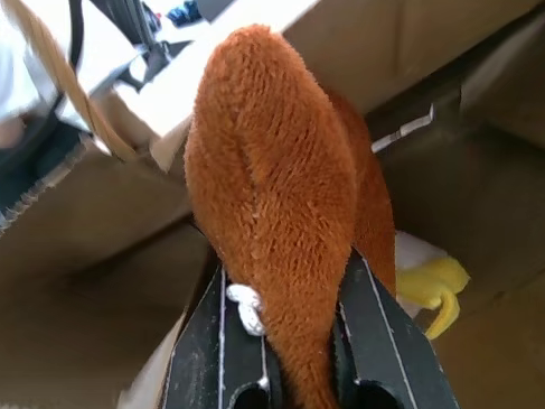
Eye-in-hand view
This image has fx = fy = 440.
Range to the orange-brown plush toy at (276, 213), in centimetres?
6.8 cm
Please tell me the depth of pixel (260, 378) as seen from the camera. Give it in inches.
2.3 in
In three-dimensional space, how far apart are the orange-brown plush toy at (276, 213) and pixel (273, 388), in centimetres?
2.5 cm
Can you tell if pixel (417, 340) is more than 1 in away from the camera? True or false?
true
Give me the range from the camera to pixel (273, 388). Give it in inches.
2.3 in
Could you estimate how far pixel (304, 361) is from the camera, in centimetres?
6.3 cm
